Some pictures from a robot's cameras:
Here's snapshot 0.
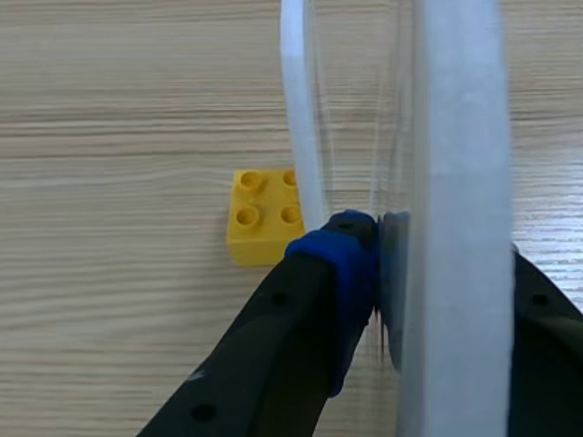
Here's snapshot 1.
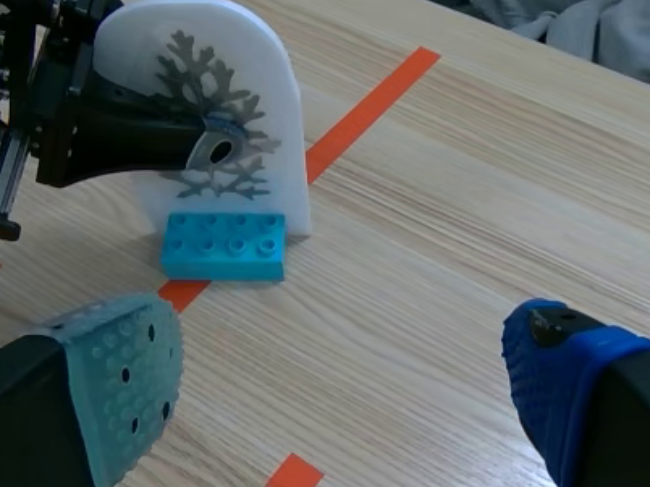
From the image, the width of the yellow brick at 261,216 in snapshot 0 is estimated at 2.7 centimeters.
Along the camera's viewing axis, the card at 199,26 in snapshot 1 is 25.6 centimeters out.
